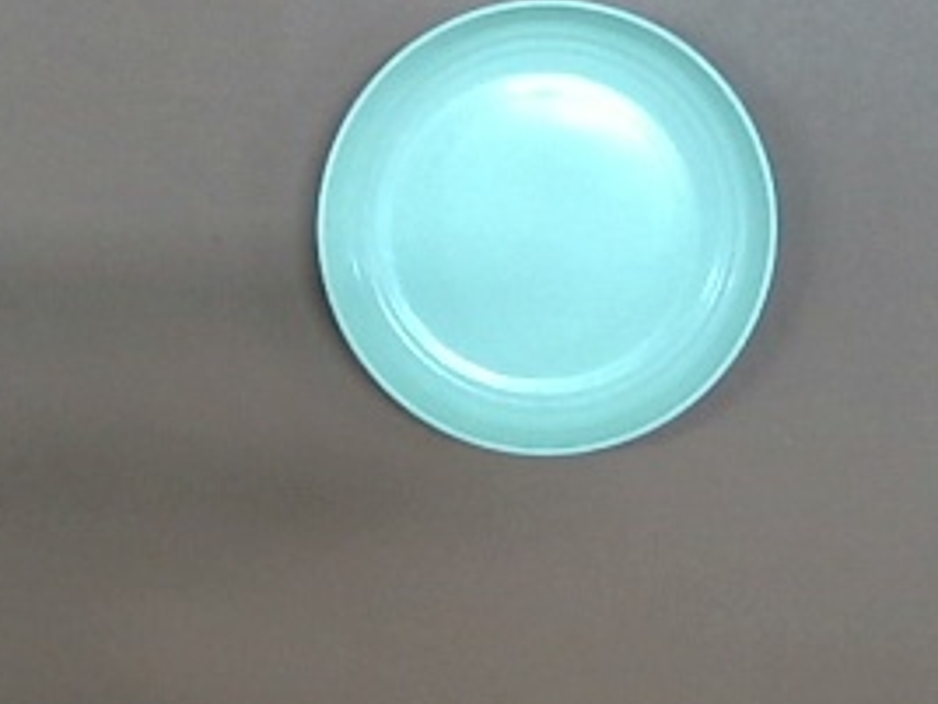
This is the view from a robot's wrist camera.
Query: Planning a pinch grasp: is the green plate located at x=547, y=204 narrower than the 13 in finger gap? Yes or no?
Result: yes
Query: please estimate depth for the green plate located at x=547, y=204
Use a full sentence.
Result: Seen from the camera, the green plate located at x=547, y=204 lies at a depth of 59.7 cm.
